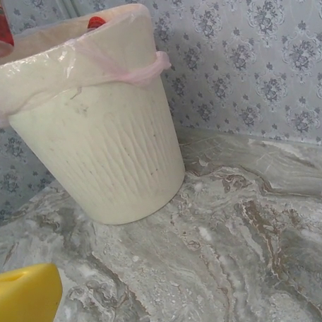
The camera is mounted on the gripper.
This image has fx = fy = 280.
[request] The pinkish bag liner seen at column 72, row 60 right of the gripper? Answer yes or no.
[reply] No
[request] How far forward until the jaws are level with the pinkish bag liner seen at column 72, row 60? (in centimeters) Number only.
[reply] 25.7
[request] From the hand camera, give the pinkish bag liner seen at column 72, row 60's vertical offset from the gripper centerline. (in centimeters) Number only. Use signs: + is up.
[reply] +5.2
